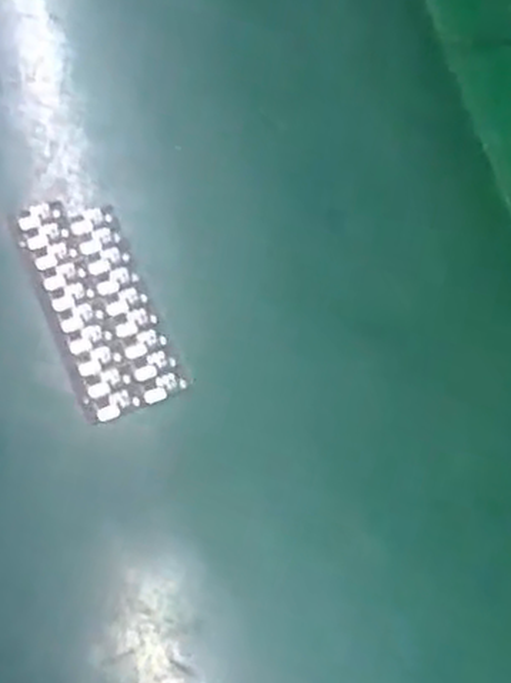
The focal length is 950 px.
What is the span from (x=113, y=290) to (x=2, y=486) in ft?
0.301

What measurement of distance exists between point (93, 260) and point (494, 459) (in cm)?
18.0

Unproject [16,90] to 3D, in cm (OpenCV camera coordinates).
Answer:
(-10.6, -11.1, 41.4)

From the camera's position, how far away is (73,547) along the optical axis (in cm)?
34.7

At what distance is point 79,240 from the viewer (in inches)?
15.50

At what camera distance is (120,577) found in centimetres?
34.6

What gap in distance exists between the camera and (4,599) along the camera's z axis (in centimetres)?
33.6

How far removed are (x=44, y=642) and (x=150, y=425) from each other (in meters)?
0.090

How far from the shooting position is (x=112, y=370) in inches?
14.80

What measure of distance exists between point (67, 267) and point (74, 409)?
61 millimetres

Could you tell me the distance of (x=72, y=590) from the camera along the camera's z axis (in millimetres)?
341

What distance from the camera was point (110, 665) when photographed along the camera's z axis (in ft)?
1.103

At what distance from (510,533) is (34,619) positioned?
7.23 inches

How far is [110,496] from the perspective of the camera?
357mm

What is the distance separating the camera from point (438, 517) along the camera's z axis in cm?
38.3

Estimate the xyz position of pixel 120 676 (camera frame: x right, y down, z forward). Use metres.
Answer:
(-0.048, 0.119, 0.336)

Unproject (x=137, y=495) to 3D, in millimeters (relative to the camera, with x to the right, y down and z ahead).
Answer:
(-45, 58, 360)
